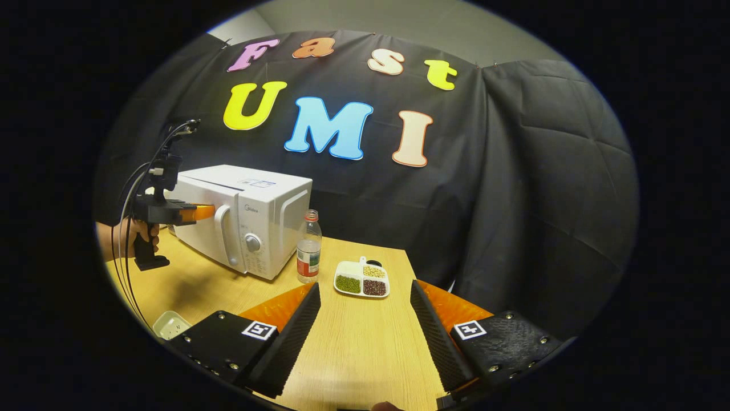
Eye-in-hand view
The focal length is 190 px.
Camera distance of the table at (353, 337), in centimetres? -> 29.7 centimetres.
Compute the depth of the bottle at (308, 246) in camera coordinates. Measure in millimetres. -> 415 millimetres.
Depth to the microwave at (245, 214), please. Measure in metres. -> 0.326 metres.
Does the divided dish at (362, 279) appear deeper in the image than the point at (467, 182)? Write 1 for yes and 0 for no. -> 0
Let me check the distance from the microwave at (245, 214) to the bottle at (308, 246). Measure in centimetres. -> 17.3 centimetres.
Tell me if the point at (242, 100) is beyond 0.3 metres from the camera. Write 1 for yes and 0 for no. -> 1
